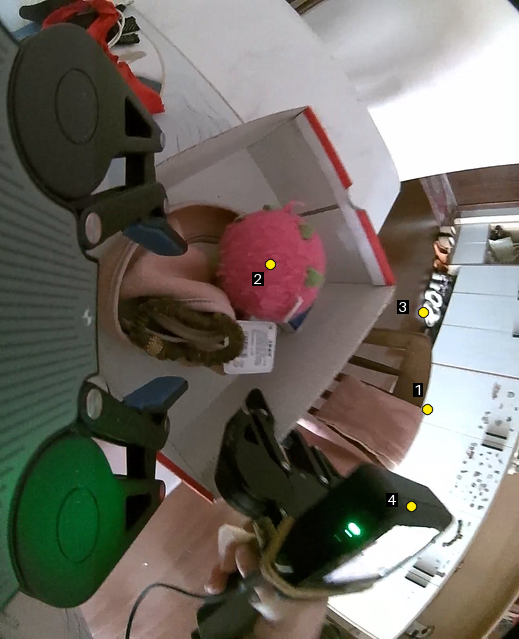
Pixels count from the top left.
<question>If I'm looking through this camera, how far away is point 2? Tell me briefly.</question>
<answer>About 212 millimeters.</answer>
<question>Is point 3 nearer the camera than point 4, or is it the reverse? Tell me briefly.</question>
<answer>The nearer one is point 4.</answer>
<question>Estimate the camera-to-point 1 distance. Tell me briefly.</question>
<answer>Close to 1512 millimeters.</answer>
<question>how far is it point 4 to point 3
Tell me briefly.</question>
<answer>approx 2301 millimeters</answer>
